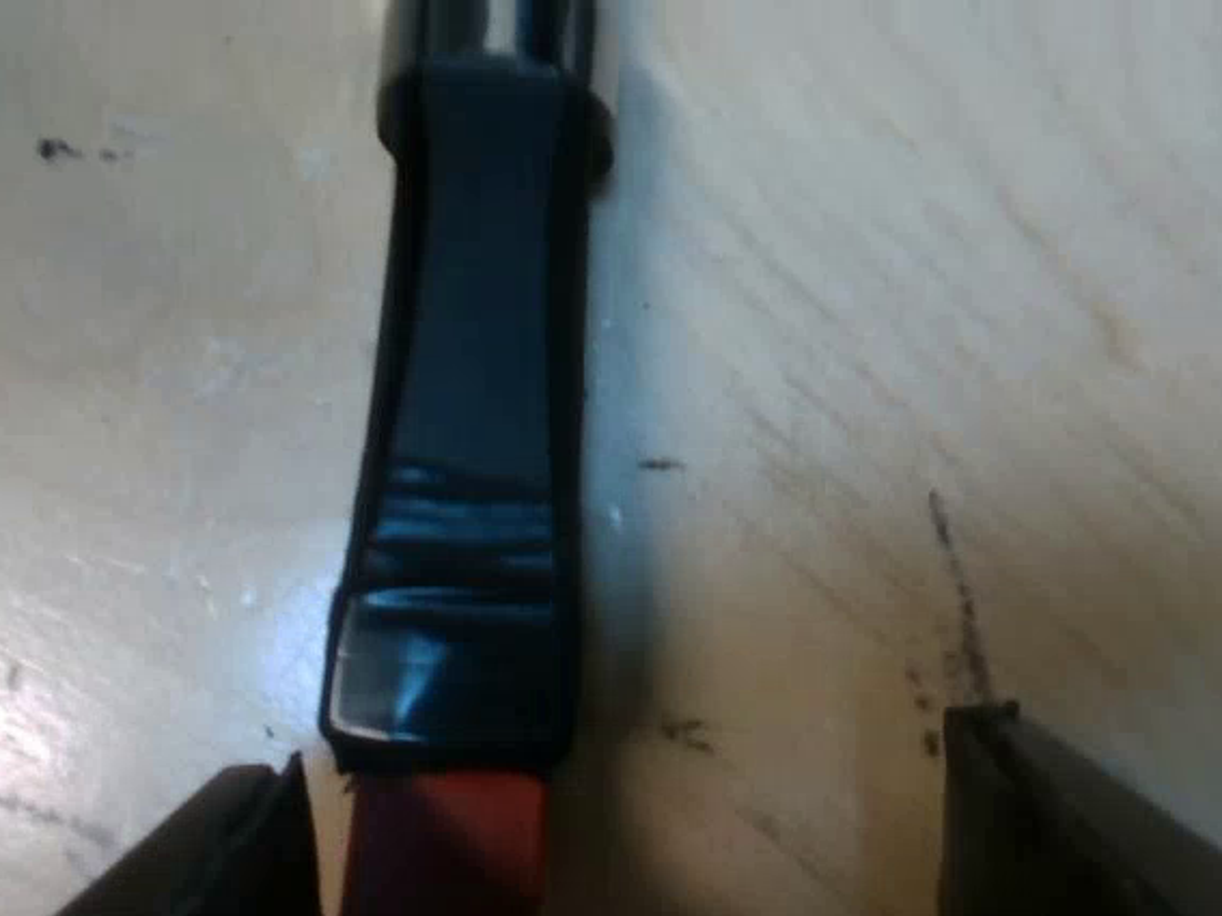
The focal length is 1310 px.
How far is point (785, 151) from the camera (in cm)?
16.3
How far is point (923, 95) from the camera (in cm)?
16.5
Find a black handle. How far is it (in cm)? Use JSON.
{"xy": [451, 658], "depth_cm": 12.6}
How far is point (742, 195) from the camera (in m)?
0.16
